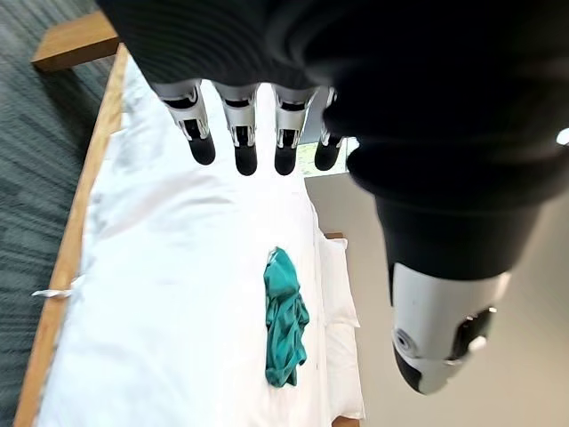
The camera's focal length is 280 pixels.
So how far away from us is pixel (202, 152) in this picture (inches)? ~6.4 in.
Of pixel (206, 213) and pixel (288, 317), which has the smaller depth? Pixel (206, 213).
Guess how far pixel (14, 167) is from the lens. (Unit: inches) ~27.5 in.
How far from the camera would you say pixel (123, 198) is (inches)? ~18.0 in.
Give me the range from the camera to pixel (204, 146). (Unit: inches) ~6.2 in.
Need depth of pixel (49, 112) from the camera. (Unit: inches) ~31.9 in.
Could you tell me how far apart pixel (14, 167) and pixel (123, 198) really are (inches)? ~19.7 in.
